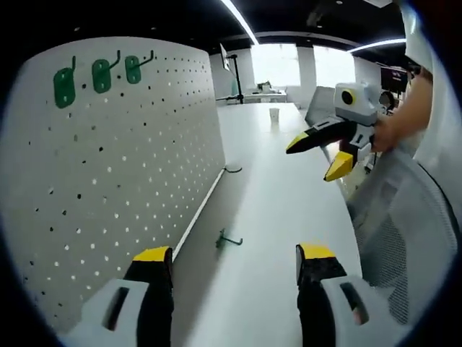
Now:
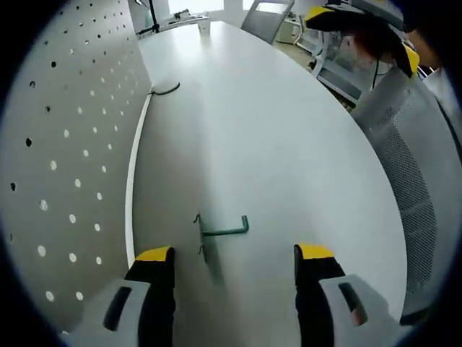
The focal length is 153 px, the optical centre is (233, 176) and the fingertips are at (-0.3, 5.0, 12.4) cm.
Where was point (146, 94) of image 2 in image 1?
[221, 168]
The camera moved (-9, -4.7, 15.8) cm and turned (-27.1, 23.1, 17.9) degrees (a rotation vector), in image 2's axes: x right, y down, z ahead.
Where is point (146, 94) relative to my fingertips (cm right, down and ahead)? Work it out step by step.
Match in image 1: (221, 168)
Lens distortion: too large to triangulate
Depth ≈ 21.0 cm
Right of the camera ≈ -15.2 cm
Down from the camera ≈ -14.5 cm
From the fingertips = (right, down, depth) - fingertips = (-15.2, -14.5, 21.0) - (-0.3, 5.0, 12.4) = (-14.9, -19.5, 8.6) cm
Would closing now pinch that exact spot? no
